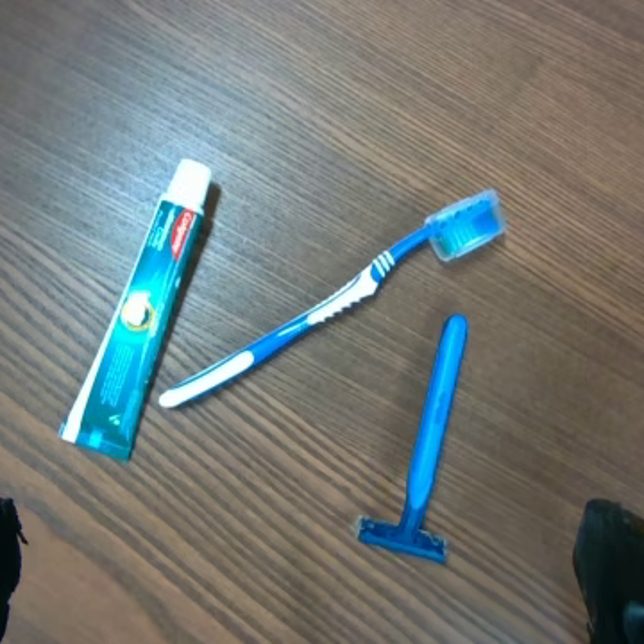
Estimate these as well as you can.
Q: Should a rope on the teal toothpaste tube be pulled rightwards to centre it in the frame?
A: yes
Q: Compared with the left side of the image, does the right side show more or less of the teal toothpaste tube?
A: less
